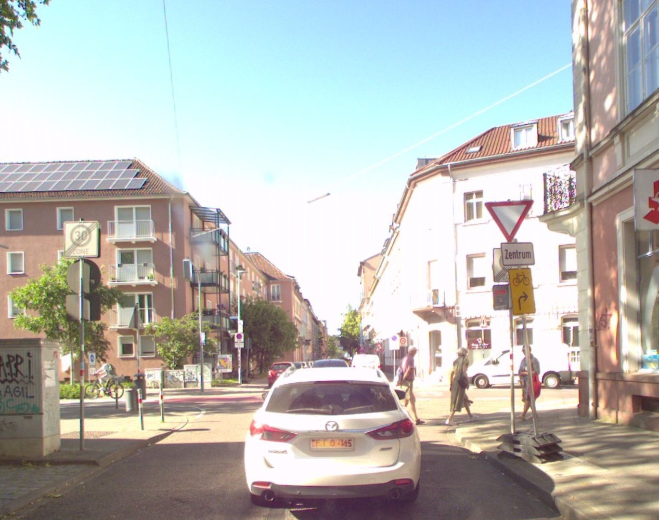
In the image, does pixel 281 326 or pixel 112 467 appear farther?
pixel 281 326

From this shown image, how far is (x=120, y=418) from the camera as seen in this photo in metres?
12.9

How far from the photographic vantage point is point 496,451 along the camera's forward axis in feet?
23.2

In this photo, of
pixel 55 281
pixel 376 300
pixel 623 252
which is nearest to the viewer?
pixel 623 252

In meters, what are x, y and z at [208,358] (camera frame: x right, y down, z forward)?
(-8.10, 6.59, 33.34)

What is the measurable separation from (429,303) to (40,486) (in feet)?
84.0

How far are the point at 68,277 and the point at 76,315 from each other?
2115mm

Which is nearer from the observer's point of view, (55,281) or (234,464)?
(234,464)

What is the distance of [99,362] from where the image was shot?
94.6 ft

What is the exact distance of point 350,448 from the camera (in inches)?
173

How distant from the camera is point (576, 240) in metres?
10.5

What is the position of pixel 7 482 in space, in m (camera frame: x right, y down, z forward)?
(-4.26, 2.89, 6.34)

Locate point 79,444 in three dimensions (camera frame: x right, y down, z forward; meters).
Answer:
(-4.49, 3.27, 8.72)

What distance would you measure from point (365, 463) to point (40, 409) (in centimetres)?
607

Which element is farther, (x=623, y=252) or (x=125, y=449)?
(x=623, y=252)

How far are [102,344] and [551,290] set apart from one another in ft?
84.5

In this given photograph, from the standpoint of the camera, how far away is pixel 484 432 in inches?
349

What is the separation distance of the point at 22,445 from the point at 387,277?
46.6 metres

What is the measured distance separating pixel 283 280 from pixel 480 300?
43.5 m

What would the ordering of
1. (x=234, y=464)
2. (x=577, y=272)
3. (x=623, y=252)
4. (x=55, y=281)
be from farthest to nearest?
(x=55, y=281) > (x=577, y=272) > (x=623, y=252) > (x=234, y=464)

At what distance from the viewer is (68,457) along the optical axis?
759cm

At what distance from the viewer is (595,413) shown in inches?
361

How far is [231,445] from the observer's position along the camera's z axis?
28.7 ft
